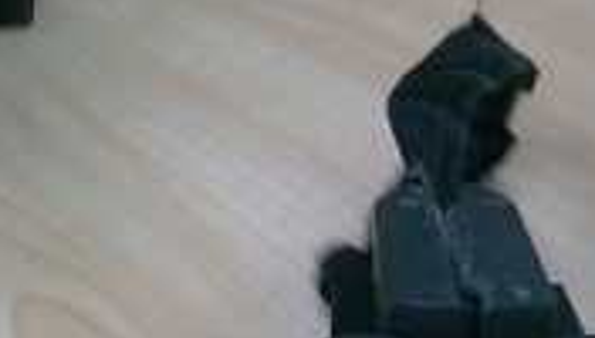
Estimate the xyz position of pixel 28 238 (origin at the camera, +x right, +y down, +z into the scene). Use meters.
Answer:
(-0.067, 0.018, 0.195)

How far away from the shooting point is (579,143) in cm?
17.5

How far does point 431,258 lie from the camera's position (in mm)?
89

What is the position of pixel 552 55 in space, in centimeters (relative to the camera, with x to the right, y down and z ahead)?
(7.1, -3.1, 19.9)

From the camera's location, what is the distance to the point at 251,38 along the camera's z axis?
236 millimetres

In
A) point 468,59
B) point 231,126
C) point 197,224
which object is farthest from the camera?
point 231,126

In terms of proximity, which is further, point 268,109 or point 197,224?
point 268,109

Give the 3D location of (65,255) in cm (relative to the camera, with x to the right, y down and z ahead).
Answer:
(-5.6, 2.2, 18.7)

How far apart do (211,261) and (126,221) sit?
0.029 m

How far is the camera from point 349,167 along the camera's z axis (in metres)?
0.187

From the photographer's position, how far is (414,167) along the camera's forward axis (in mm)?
125

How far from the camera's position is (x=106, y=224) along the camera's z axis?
191 millimetres

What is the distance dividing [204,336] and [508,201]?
0.080 m

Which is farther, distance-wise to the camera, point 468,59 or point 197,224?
point 197,224

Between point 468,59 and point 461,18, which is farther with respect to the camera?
point 461,18

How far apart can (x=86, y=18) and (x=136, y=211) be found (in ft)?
0.332

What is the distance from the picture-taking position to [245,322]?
161mm

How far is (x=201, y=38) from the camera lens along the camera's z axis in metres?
0.242

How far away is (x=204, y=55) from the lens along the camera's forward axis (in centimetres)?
23.5

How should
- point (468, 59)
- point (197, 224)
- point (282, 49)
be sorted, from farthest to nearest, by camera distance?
1. point (282, 49)
2. point (197, 224)
3. point (468, 59)

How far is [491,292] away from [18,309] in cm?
13.2

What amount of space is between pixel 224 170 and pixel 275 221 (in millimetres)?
24
